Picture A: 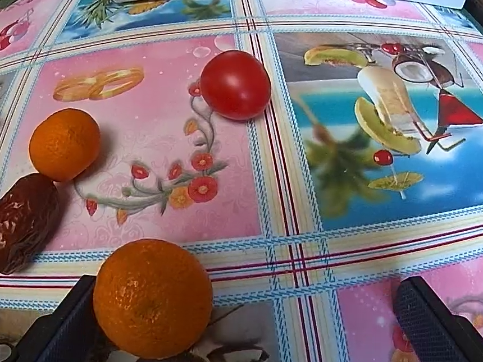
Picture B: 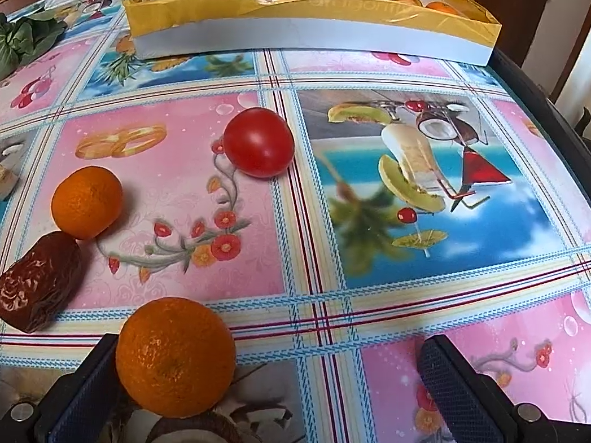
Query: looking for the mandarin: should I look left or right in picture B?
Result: left
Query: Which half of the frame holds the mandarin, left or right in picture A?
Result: left
